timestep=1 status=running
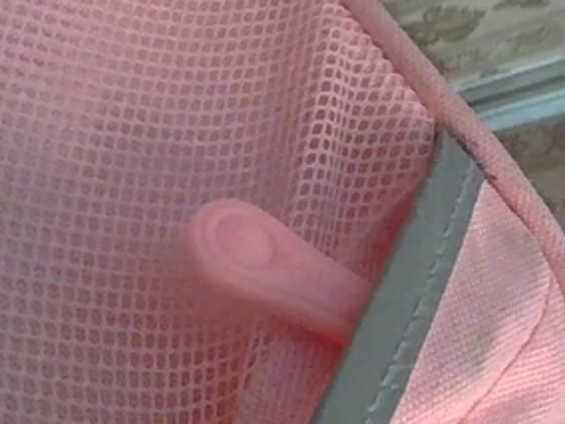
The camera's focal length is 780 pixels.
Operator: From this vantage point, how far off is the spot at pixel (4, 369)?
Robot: 11.6 cm
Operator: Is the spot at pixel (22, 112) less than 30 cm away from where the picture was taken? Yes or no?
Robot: Yes
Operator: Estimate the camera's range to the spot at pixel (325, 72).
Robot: 13.5 cm
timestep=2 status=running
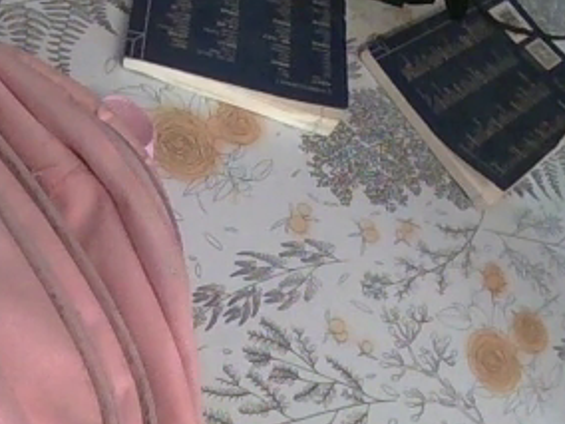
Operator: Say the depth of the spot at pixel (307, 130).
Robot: 46.8 cm
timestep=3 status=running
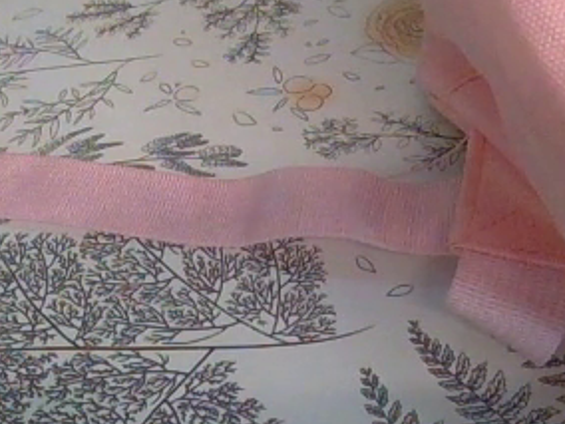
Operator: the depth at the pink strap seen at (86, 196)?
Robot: 23.1 cm
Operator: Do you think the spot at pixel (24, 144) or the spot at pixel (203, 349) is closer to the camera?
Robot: The spot at pixel (203, 349)
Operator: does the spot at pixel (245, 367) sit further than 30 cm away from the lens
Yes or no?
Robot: No
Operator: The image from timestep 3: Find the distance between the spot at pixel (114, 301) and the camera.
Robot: 20.3 cm
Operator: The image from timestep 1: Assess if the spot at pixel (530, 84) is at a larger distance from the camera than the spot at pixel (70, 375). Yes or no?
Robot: Yes
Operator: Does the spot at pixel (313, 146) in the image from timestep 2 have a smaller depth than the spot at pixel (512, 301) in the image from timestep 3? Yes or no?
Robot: No
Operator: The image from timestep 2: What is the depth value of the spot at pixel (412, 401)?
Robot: 41.6 cm
